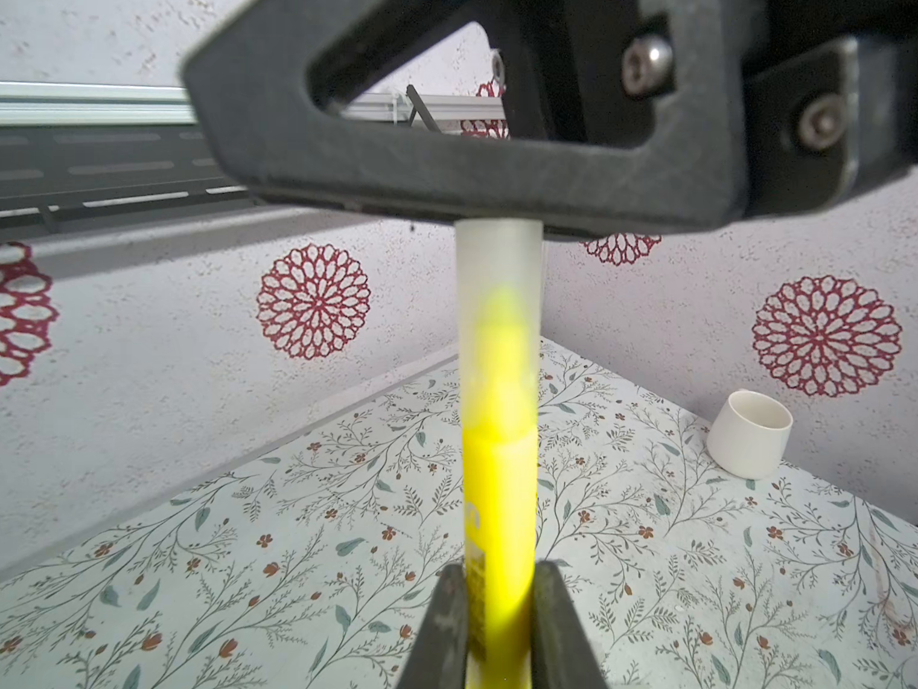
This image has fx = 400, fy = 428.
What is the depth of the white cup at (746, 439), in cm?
54.0
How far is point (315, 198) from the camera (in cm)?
6.3
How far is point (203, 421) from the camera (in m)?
0.559
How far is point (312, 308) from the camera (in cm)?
61.4
